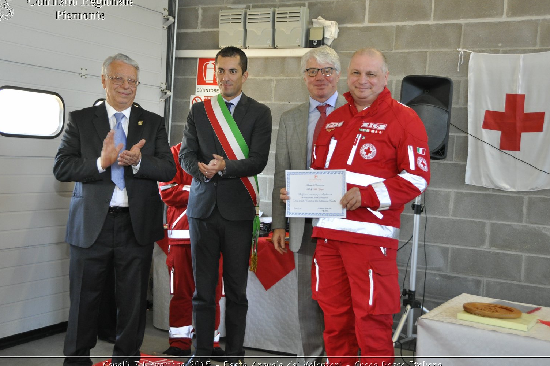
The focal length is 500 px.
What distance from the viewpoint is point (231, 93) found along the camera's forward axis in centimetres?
313

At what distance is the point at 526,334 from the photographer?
197 centimetres

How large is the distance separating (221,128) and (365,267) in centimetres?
126

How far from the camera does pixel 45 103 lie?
12.3 ft

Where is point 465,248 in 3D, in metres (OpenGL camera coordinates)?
(1.49, -0.51, -3.89)

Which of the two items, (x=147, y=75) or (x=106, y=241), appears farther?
(x=147, y=75)

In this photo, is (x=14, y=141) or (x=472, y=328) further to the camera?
(x=14, y=141)

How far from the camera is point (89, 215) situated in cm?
276

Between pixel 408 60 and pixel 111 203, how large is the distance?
259cm

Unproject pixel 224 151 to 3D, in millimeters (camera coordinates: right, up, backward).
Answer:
(-312, 193, -3073)

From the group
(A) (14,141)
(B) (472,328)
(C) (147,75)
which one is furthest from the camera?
(C) (147,75)

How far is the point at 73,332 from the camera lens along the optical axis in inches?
110

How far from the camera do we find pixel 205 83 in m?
4.83

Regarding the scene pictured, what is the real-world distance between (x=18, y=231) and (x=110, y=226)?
3.90ft

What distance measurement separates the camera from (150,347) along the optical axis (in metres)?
3.71

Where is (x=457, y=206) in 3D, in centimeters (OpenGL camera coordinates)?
(144, -18, -391)

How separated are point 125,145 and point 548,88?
2917 mm

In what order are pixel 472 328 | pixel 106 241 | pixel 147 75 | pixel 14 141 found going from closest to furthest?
pixel 472 328 < pixel 106 241 < pixel 14 141 < pixel 147 75

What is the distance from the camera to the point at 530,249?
370 cm

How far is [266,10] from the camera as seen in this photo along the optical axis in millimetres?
4426

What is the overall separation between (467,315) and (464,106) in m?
2.18

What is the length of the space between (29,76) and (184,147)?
138 centimetres

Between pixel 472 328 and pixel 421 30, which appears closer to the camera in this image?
pixel 472 328
